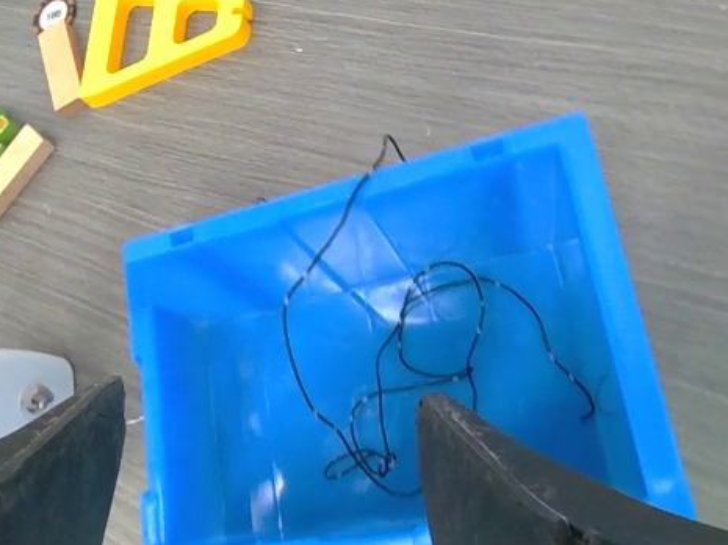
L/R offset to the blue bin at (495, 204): Right: 9.7 cm
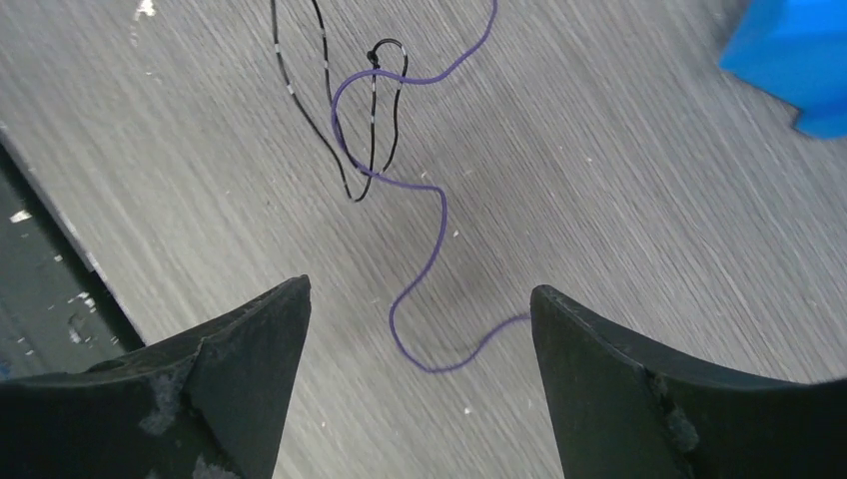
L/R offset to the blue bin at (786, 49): Right: 14.2 cm
